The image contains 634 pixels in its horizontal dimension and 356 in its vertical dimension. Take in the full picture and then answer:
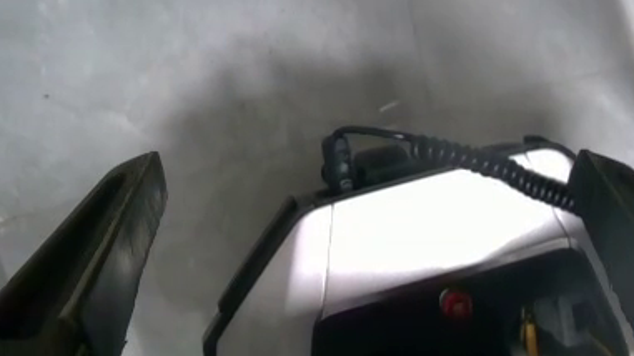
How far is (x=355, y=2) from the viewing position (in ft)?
2.08

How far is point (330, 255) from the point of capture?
0.44 meters

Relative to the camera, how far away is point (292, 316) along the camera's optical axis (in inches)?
17.69

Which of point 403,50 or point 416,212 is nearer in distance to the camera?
point 416,212

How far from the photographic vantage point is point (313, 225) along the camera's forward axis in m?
0.43

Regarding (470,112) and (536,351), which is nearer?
(536,351)

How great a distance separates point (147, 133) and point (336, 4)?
0.26m

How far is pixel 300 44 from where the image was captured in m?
0.63

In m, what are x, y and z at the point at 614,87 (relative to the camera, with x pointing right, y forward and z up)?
(0.396, 0.710, 0.120)

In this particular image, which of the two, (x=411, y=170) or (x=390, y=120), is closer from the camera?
(x=411, y=170)

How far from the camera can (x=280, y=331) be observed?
45.2 cm

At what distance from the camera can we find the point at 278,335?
452 mm

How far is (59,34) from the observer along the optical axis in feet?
1.93

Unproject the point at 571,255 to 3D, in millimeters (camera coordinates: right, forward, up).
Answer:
(227, 473, -69)

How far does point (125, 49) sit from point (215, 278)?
29.1 centimetres

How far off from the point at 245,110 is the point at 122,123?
0.14m

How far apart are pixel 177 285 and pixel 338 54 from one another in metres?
0.34

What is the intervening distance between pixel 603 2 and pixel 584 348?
449 mm

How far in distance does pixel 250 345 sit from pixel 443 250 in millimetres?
182

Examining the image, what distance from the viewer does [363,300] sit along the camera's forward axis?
457 mm

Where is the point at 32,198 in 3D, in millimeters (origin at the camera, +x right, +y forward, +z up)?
(-322, 622, -24)
